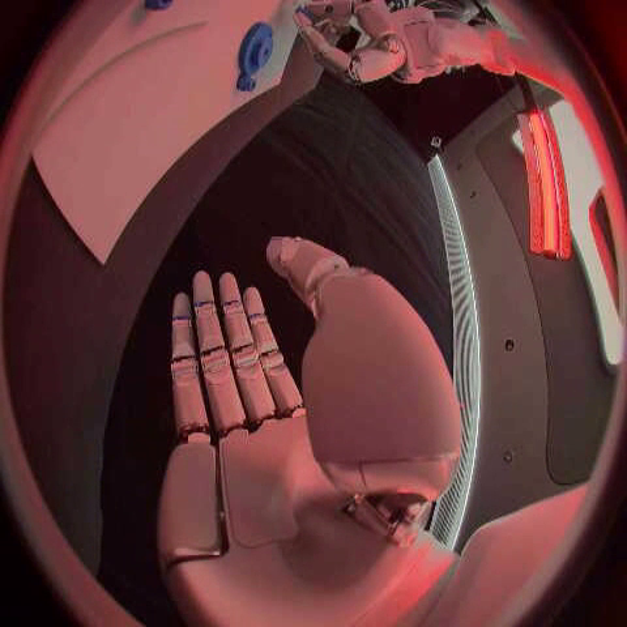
does the surface at [207, 143] sit further than 10 cm away from the lens
Return a boolean.
true
